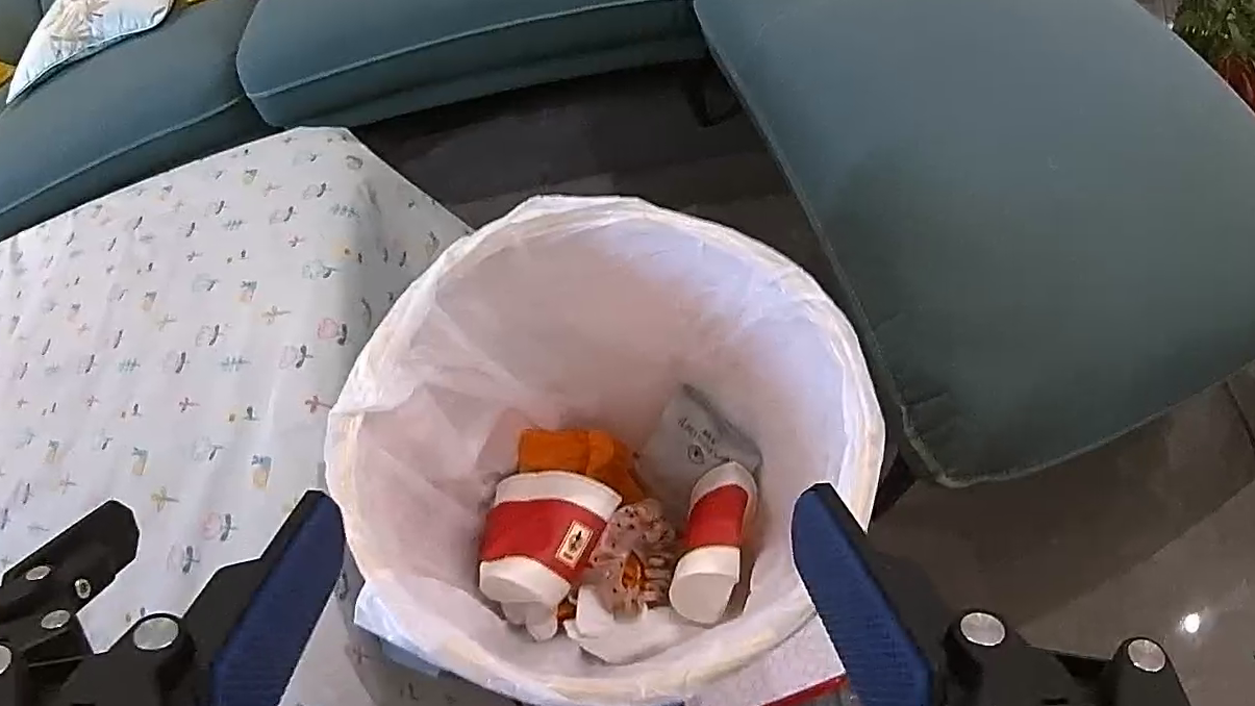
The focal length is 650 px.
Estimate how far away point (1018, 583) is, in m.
0.597
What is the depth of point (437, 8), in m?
0.800
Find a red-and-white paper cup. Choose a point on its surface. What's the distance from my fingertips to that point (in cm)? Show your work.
Where the fingertips would meet: at (574, 506), depth ~ 12.9 cm
Red-and-white paper cup: at (545, 520), depth ~ 39.2 cm
Ahead = object depth - fingertip depth = 39.2 - 12.9 = 26.3 cm
Right of the fingertips ~ -1.6 cm
Down from the fingertips ~ 8.3 cm
Distance = sqrt(ahead**2 + right**2 + down**2) = sqrt(26.3**2 + (-1.6)**2 + 8.3**2) = 27.6 cm
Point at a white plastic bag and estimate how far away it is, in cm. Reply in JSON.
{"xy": [574, 312], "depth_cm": 39.6}
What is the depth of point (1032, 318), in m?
0.378
